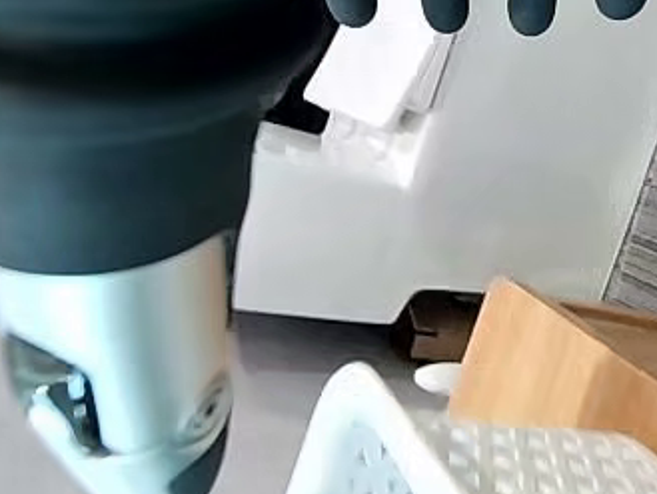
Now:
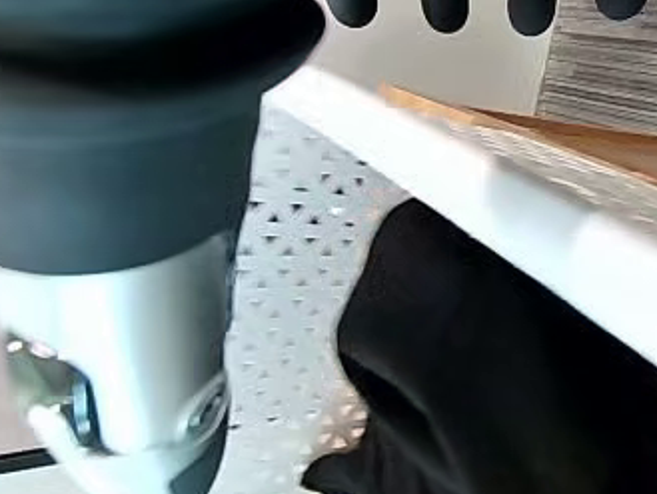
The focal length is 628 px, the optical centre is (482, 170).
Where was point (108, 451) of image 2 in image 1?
on the gripper
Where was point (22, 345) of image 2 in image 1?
on the gripper
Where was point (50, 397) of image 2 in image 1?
on the gripper
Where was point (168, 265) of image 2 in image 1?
on the gripper
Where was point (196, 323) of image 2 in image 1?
on the gripper
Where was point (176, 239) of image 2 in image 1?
on the gripper
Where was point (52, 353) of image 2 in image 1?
on the gripper
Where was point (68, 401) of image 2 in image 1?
on the gripper
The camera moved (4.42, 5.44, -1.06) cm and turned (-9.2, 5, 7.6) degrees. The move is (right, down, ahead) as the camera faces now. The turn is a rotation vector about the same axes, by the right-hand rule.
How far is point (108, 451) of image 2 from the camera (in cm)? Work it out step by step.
Same point in image 1: it moves with the camera, so can't triangulate
Estimated depth ≈ 7.5 cm
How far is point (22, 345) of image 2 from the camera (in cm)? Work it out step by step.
Same point in image 1: it moves with the camera, so can't triangulate
Estimated depth ≈ 6.9 cm
